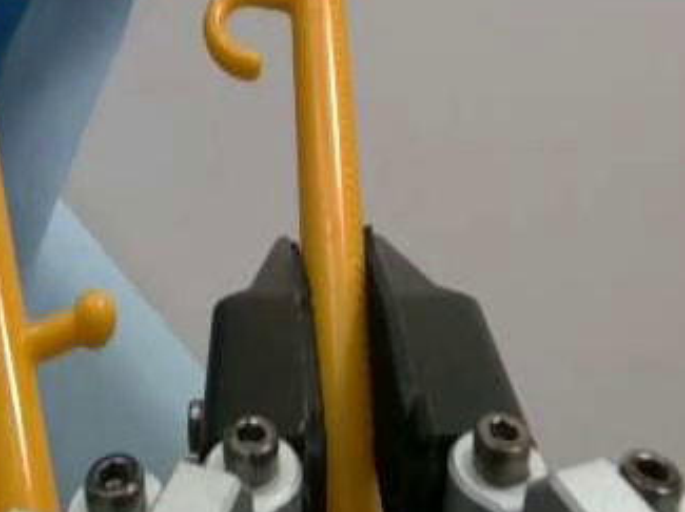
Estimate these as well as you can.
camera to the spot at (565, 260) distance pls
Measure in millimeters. Somewhere near 682 millimeters.
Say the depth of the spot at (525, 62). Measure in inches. The depth is 27.4 inches.
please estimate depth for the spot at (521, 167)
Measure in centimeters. The depth is 68.8 centimeters.
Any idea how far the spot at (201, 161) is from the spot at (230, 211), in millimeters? ~49 millimeters
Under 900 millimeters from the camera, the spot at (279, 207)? yep
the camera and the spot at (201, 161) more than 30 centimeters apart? yep
